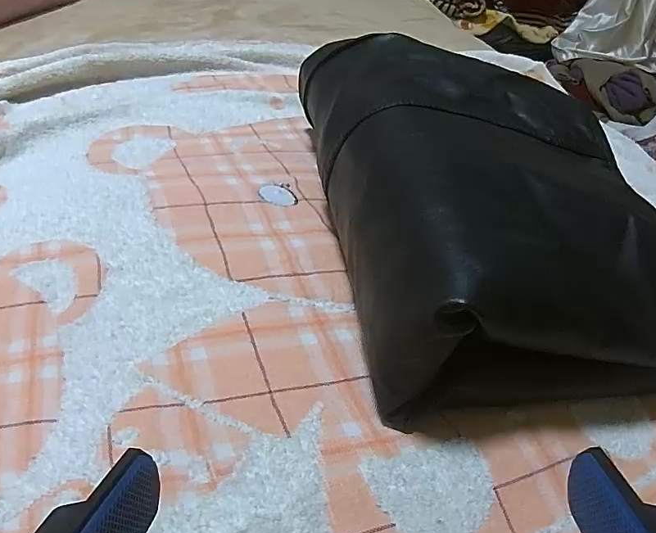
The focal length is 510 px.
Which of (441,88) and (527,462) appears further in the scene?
(441,88)

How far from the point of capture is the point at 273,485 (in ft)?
0.60

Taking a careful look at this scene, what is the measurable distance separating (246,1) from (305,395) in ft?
3.27

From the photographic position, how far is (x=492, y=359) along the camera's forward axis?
8.18 inches

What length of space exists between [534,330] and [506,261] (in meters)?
0.03

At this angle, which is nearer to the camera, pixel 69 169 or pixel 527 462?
pixel 527 462

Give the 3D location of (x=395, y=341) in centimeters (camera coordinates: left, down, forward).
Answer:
(-2.7, 2.9, 19.7)

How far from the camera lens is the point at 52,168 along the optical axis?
34.7 cm

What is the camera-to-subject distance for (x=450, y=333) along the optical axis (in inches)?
6.92

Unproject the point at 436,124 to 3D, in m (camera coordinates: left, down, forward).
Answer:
(-0.058, -0.079, 0.265)

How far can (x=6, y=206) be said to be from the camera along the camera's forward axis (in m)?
0.30

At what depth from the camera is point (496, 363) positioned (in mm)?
209

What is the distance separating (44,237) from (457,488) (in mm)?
272

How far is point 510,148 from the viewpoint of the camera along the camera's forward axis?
261 mm

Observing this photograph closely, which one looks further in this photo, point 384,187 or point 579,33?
point 579,33

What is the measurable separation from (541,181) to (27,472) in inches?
10.68

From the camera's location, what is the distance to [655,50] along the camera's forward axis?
1491 millimetres

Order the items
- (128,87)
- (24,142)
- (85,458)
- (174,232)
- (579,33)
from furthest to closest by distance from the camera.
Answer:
(579,33) > (128,87) > (24,142) > (174,232) > (85,458)

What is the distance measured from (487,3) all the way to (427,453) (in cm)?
172.3

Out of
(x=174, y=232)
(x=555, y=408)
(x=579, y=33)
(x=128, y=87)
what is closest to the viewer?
(x=555, y=408)

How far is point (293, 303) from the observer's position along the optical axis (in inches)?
10.36

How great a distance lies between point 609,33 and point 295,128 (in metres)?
1.69

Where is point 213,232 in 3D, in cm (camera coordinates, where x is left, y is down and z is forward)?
(6.9, -2.1, 29.9)
